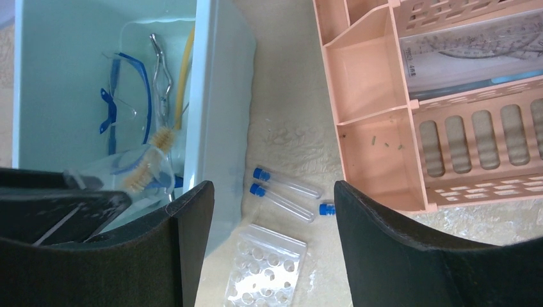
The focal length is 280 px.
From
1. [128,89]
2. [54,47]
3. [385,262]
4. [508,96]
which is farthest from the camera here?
[128,89]

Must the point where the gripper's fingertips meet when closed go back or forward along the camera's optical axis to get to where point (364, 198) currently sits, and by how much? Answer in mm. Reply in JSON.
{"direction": "back", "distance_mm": 36}

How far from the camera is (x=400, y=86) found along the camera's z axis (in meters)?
0.23

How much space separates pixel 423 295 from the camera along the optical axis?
0.06 meters

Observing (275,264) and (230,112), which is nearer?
(230,112)

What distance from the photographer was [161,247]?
8.2 centimetres

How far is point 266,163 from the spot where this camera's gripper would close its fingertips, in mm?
195

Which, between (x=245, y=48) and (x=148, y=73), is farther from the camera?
(x=148, y=73)

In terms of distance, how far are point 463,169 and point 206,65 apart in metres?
0.26

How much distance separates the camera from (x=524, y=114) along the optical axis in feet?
0.84

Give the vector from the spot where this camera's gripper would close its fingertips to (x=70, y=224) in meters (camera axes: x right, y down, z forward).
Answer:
(-0.134, 0.029, 0.031)

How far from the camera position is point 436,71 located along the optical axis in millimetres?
247

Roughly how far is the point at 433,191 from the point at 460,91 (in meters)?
0.09

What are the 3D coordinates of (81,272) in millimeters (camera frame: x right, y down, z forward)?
(-36, 21, 51)

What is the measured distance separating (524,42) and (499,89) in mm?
53

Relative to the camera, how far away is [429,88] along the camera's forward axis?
0.24 m

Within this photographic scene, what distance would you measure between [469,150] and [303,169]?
6.70 inches

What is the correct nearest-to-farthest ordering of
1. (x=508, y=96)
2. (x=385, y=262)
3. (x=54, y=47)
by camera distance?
(x=385, y=262)
(x=508, y=96)
(x=54, y=47)

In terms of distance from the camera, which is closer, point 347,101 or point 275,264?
point 347,101

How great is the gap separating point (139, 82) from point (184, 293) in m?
0.34

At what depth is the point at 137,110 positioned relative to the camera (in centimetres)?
37.4

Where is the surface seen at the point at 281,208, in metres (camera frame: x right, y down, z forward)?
(0.006, 0.062, 0.340)

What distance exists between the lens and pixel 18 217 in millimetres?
158

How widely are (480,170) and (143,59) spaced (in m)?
0.42

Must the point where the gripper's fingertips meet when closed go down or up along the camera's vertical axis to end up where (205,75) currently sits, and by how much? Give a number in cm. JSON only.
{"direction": "up", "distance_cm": 7.6}

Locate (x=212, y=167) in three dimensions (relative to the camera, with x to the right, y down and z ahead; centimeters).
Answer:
(-5.3, 0.8, 23.1)

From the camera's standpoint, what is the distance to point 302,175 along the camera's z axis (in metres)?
0.33
